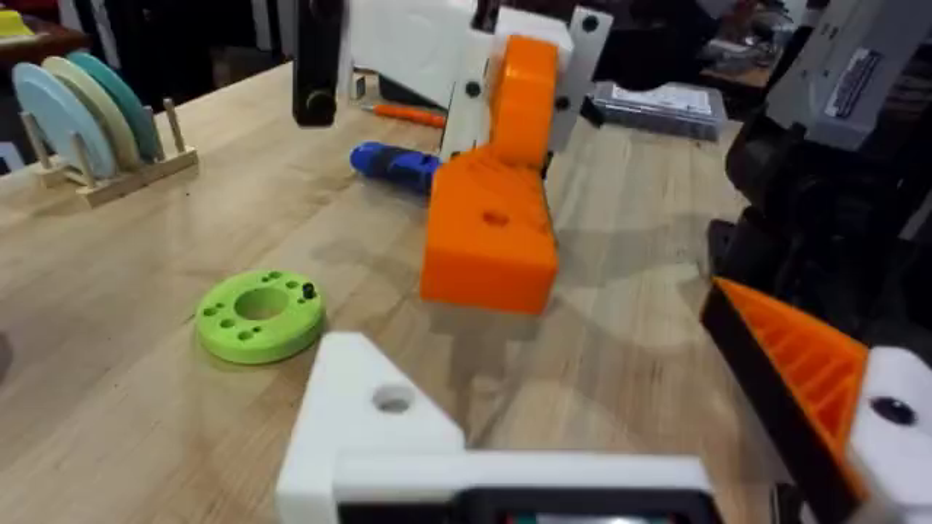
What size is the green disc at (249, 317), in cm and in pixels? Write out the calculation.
Real span: about 8.8 cm
Edges: (197, 317), (324, 317)
Span in pixels = 324 - 197 = 127 px
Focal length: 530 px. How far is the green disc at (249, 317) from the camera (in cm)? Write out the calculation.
Distance = focal length * real span / span in pixels = 530 * 8.8 / 127 = 36.7 cm
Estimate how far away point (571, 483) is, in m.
0.101
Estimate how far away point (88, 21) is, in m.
2.174
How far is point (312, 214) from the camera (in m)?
0.534
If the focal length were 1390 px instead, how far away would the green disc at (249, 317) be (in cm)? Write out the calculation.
Distance = focal length * real span / span in pixels = 1390 * 8.8 / 127 = 96.3 cm
